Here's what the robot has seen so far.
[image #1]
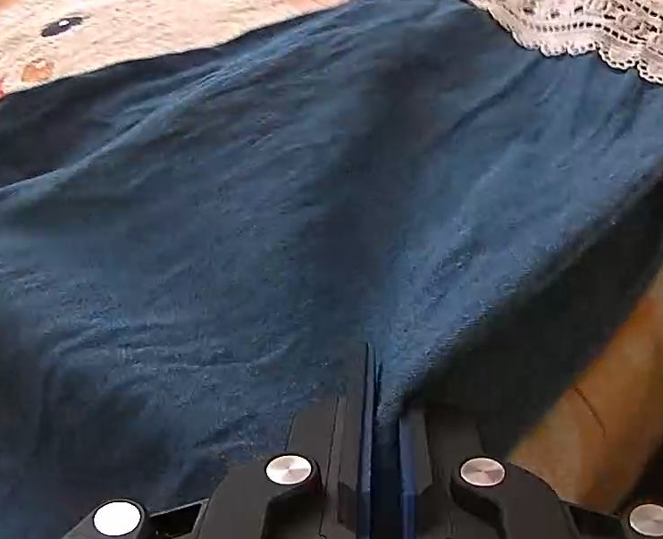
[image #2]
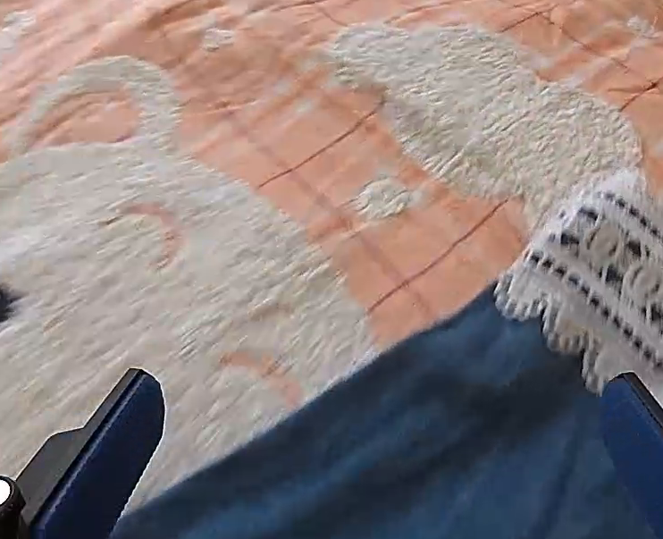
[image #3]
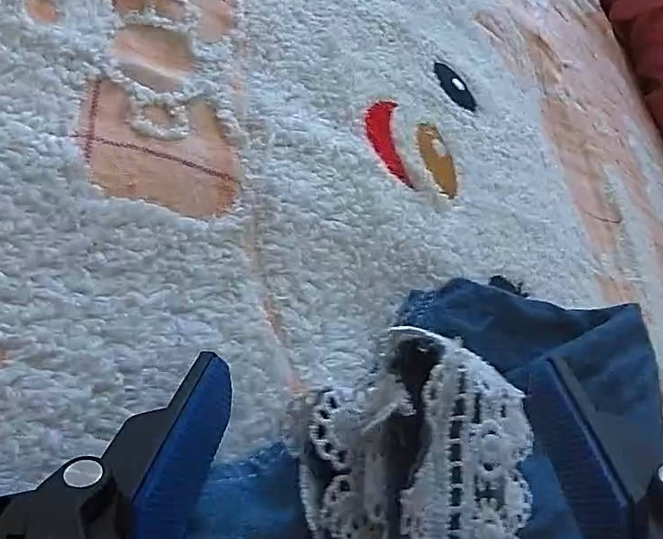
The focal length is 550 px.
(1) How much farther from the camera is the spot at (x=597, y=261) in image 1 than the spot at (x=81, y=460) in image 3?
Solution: 9.3 cm
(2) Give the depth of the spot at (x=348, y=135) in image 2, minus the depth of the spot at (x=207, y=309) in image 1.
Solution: 8.0 cm
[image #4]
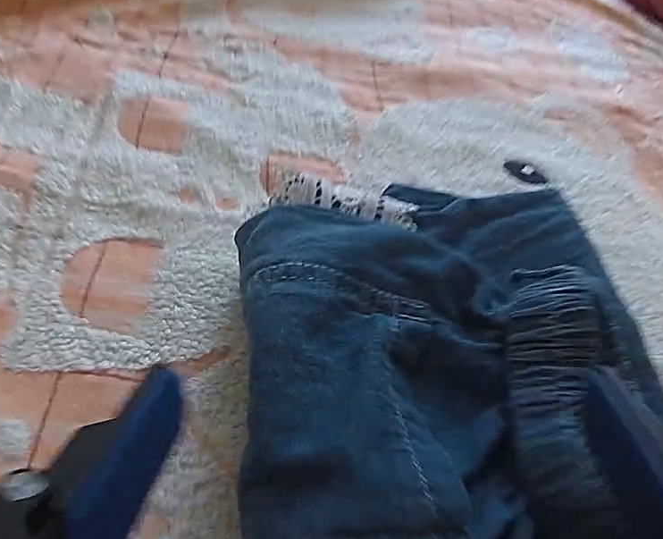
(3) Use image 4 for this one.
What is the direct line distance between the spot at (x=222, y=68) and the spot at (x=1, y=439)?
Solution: 29.4 cm
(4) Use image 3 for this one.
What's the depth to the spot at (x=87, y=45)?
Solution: 13.1 cm
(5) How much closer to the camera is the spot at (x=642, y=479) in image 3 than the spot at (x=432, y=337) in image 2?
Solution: 9.8 cm
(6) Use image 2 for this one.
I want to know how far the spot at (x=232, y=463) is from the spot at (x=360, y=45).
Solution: 20.7 cm
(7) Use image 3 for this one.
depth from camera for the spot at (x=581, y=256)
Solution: 30.2 cm
